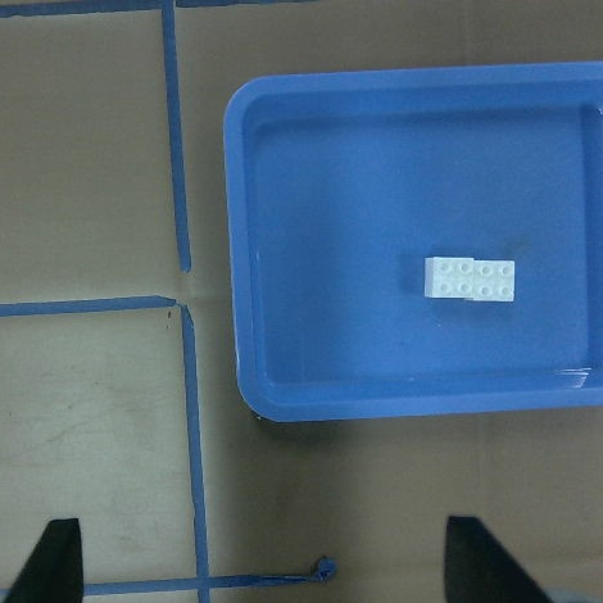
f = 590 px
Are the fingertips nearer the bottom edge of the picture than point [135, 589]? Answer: No.
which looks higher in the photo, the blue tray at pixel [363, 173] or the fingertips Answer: In the photo, the blue tray at pixel [363, 173] appears higher than the fingertips.
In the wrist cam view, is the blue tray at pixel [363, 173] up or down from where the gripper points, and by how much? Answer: Jog 13.1 centimeters up.
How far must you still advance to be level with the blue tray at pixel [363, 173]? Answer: 34.6 centimeters.
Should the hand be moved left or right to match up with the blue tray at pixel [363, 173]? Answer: I'm going with right.
